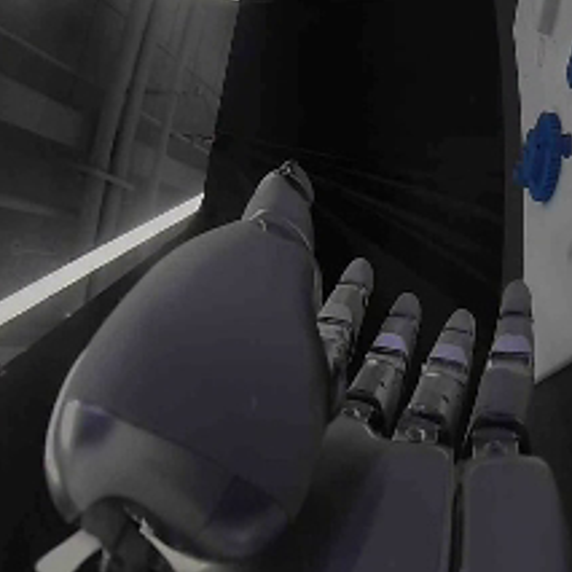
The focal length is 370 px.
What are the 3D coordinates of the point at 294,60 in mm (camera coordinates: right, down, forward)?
(41, -756, 1405)

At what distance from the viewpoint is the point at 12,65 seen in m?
1.55

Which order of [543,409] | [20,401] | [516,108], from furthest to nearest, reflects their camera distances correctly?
1. [20,401]
2. [516,108]
3. [543,409]

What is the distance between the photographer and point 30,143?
72.47 inches

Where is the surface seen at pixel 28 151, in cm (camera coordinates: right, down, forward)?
(-161.2, -61.0, 184.4)

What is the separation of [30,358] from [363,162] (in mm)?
1242

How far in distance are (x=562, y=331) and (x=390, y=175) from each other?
1.18m

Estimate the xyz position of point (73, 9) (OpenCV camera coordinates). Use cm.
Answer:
(-134.4, -134.9, 174.8)

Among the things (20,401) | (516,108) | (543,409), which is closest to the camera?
(543,409)

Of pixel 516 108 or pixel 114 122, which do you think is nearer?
pixel 516 108

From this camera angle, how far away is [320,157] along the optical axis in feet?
4.63

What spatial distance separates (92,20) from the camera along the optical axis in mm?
1887

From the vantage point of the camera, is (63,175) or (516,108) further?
(63,175)

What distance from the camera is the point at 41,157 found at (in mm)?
1938

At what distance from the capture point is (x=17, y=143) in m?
1.76

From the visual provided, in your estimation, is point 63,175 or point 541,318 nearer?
point 541,318

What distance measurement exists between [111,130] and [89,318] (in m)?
1.35

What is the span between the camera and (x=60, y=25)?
5.624 feet

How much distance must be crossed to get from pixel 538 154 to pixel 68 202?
8.704 feet

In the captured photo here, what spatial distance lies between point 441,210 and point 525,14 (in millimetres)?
919

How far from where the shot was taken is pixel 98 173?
2023mm

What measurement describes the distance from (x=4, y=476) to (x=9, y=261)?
1.82 metres

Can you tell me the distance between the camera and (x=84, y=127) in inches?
84.06
